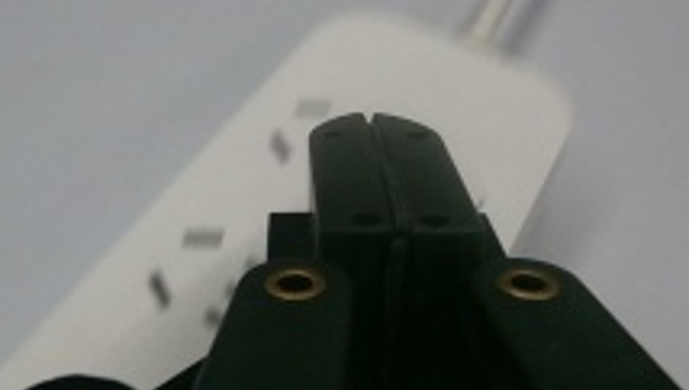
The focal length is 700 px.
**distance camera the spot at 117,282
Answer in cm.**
13.2cm

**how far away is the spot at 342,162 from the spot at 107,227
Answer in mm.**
101mm

